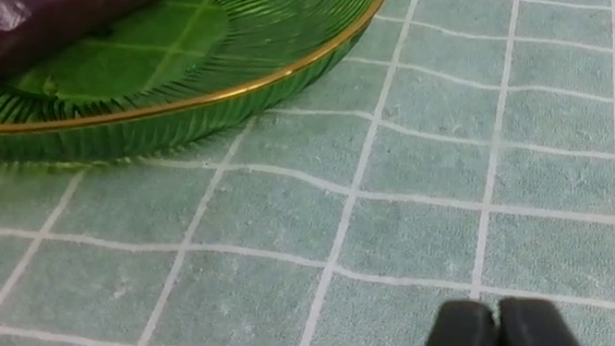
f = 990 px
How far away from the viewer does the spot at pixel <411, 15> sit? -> ~45.5cm.
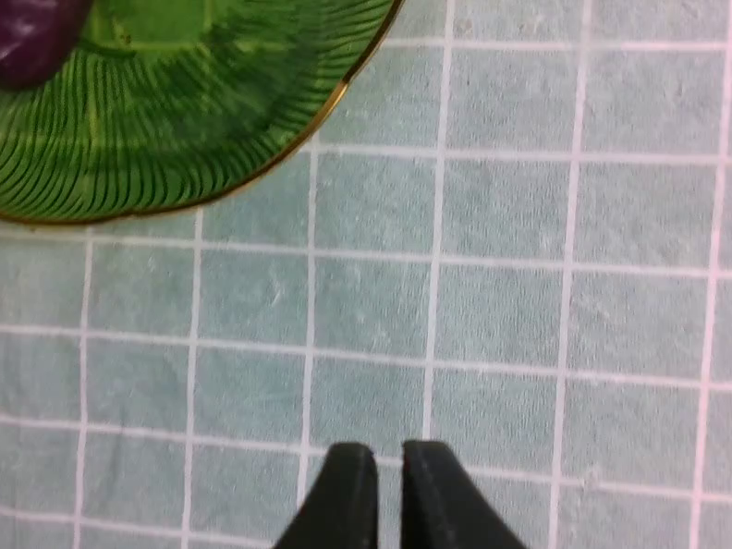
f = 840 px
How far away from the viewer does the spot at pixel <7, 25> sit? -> ~30.2cm.
